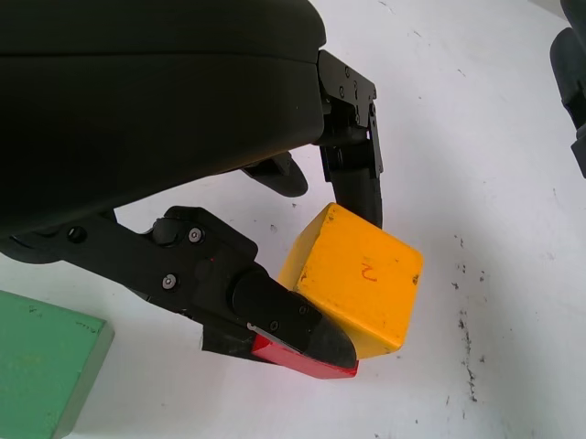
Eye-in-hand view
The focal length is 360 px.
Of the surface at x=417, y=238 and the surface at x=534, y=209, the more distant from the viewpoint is the surface at x=534, y=209.
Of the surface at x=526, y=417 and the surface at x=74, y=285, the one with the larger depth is the surface at x=526, y=417.
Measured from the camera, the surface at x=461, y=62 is 17 inches away.
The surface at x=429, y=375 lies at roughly 10 inches from the camera.
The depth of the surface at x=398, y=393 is 9 inches.
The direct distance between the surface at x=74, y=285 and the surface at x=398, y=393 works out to 8 inches.
